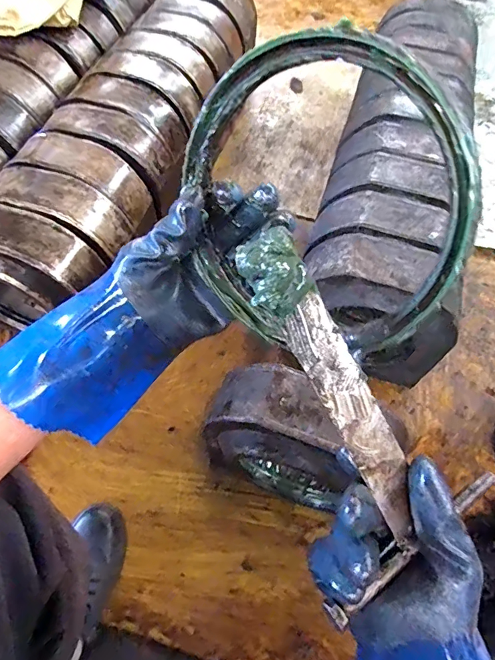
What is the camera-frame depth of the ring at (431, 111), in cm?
28.1
